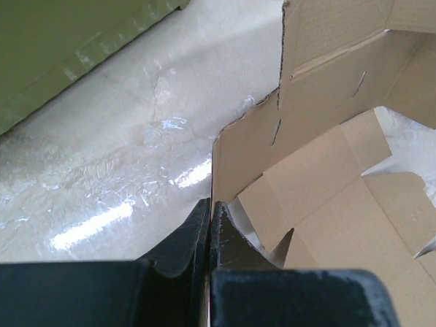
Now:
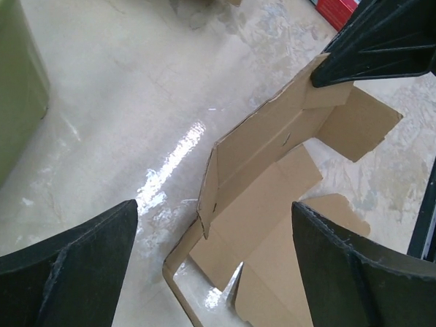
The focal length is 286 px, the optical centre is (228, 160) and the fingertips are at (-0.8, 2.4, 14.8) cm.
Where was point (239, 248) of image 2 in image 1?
[291, 211]
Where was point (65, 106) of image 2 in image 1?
[203, 8]
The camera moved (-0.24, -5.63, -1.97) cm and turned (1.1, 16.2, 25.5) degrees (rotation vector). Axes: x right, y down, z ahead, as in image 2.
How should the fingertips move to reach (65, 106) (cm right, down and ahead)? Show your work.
Match in image 1: (203, 8)
Lens distortion: small
Corrected for the turn = (203, 8) rotated by (-1.1, -16.2, -25.5) degrees = (50, 46)
Disparity in y = 46 − 106 = -60 px
Pixels from centre = 46 − 160 = -114 px
Depth = (focal length × move down − pixels from centre × move ahead) ÷ disparity = (286 × (-5.63) − (-114) × (-1.97)) ÷ (-60) = (-1610.18 − 224.58) ÷ (-60) = -1834.76 ÷ (-60) = 30.6 cm
Right of the camera ≈ -17.7 cm
Down from the camera ≈ -5.8 cm
Offset = (right, down, depth) − fingertips = (-17.7, -5.8, 30.6) − (-0.8, 2.4, 14.8) = (-16.9, -8.2, 15.8) cm
Between the fingers? no
